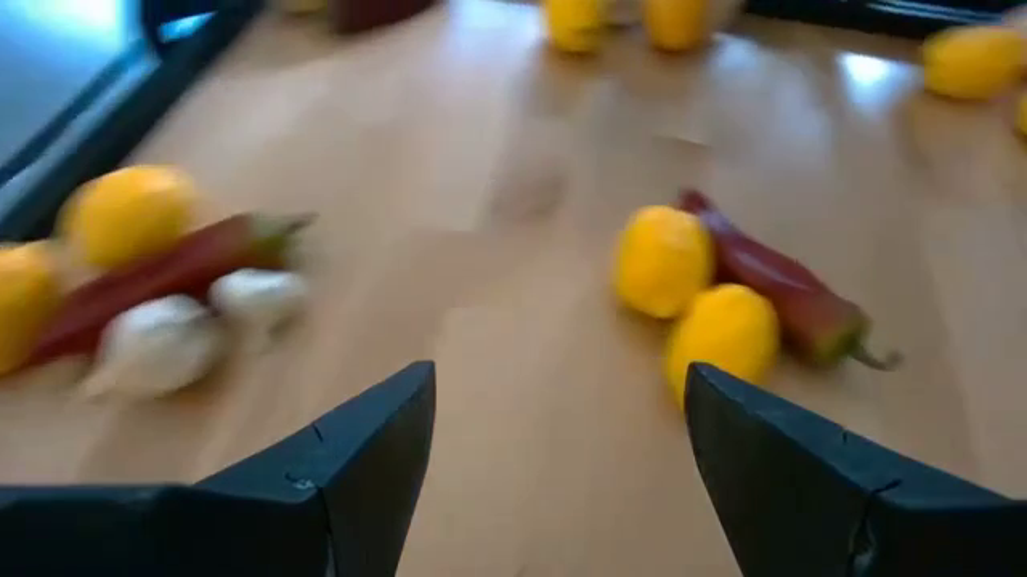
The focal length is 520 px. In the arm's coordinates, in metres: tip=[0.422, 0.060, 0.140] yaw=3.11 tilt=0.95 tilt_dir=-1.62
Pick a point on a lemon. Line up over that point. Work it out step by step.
Lemon: at (125, 215)
Spot straight below the gripper: (535, 524)
Gap right in the image ≈ -0.216 m
Gap up in the image ≈ 0.141 m
Image right, in the arm's axes = (cos(yaw), sin(yaw)) = (cos(3.11), sin(3.11)) = (-1.000, 0.032)
Image up, in the arm's axes = (-sin(yaw), cos(yaw)) = (-0.032, -1.000)
Move = gap right · image right + gap up · image up = -0.216 · (-1.000, 0.032) + 0.141 · (-0.032, -1.000) = (0.211, -0.148) m
Target = tip + move = (0.422, 0.060) + (0.211, -0.148) = (0.633, -0.088) m
Distance to move = √(0.211² + (-0.148)²) = 0.258 m
Already lined up (within 0.02 m)? 0.258 ≥ 0.02, so no
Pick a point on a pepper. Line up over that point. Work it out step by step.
Pepper: at (825, 322)
Spot straight below the gripper: (535, 524)
Gap right in the image ≈ 0.146 m
Gap up in the image ≈ 0.088 m
Image right, in the arm's axes = (cos(yaw), sin(yaw)) = (cos(3.11), sin(3.11)) = (-1.000, 0.032)
Image up, in the arm's axes = (-sin(yaw), cos(yaw)) = (-0.032, -1.000)
Move = gap right · image right + gap up · image up = 0.146 · (-1.000, 0.032) + 0.088 · (-0.032, -1.000) = (-0.149, -0.083) m
Target = tip + move = (0.422, 0.060) + (-0.149, -0.083) = (0.273, -0.023) m
Distance to move = √((-0.149)² + (-0.083)²) = 0.171 m
Already lined up (within 0.02 m)? 0.171 ≥ 0.02, so no
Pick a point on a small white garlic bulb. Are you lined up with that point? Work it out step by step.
Small white garlic bulb: at (162, 345)
Spot straight below the gripper: (535, 524)
Gap right in the image ≈ -0.172 m
Gap up in the image ≈ 0.068 m
Image right, in the arm's axes = (cos(yaw), sin(yaw)) = (cos(3.11), sin(3.11)) = (-1.000, 0.032)
Image up, in the arm's axes = (-sin(yaw), cos(yaw)) = (-0.032, -1.000)
Move = gap right · image right + gap up · image up = -0.172 · (-1.000, 0.032) + 0.068 · (-0.032, -1.000) = (0.170, -0.074) m
Target = tip + move = (0.422, 0.060) + (0.170, -0.074) = (0.592, -0.014) m
Distance to move = √(0.170² + (-0.074)²) = 0.185 m
Lined up (within 0.02 m)? 0.185 ≥ 0.02, so no
